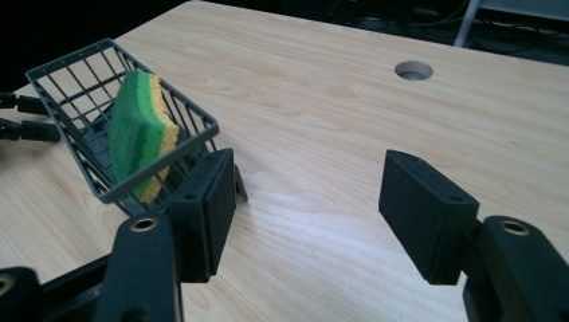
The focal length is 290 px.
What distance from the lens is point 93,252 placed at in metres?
0.269

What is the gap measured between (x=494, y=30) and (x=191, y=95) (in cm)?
193.4

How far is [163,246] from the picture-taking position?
0.060 meters

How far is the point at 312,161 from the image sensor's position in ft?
1.024

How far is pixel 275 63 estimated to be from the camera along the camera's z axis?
45.3 centimetres

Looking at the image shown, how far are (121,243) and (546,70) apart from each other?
50.2 cm

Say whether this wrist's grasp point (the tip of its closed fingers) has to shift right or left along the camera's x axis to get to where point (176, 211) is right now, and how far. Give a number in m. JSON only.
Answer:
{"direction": "left", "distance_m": 0.035}

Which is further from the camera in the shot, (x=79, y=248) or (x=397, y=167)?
(x=79, y=248)

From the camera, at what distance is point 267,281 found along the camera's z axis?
23.5 cm

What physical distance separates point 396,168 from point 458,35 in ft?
5.461

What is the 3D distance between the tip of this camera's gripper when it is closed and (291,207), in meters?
0.169

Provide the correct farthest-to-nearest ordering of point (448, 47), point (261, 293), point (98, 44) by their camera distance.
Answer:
1. point (448, 47)
2. point (98, 44)
3. point (261, 293)

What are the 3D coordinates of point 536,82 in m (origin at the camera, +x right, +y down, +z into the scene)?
(0.313, -0.097, 0.359)

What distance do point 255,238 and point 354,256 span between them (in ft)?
0.285

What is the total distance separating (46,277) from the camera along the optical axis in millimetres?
259

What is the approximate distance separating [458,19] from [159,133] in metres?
1.981

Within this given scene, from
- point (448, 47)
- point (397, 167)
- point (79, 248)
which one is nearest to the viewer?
point (397, 167)

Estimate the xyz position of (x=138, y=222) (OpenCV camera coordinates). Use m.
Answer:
(-0.034, 0.014, 0.068)

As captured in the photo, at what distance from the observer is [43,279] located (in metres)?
0.257

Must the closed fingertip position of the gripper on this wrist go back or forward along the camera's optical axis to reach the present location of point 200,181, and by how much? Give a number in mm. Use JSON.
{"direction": "back", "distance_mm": 32}

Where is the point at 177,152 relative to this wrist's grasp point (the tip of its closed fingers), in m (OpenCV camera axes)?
(-0.080, -0.012, 0.084)

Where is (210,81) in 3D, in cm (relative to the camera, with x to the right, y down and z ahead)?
(-11.2, -12.0, 44.0)

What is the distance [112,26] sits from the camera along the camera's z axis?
0.830m

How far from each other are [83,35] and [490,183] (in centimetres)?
98.0

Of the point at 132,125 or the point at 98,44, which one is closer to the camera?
the point at 132,125

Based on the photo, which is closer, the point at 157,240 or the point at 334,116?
the point at 157,240

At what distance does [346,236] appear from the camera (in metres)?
0.252
